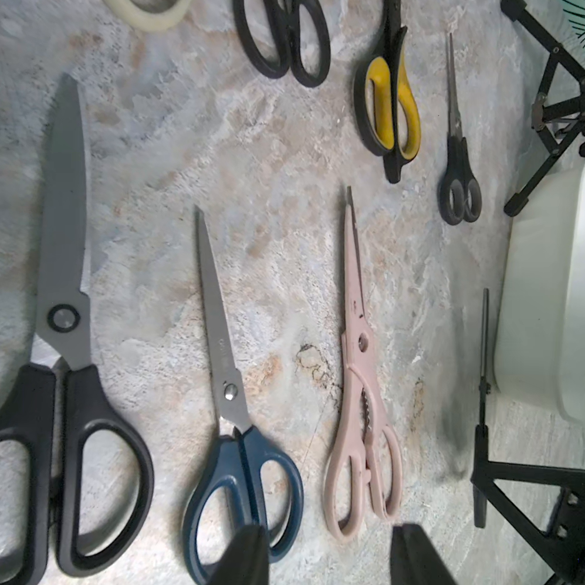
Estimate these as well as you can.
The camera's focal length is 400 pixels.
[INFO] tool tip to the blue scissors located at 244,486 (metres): 0.109
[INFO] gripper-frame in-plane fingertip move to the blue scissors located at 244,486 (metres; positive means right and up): (-0.042, -0.066)
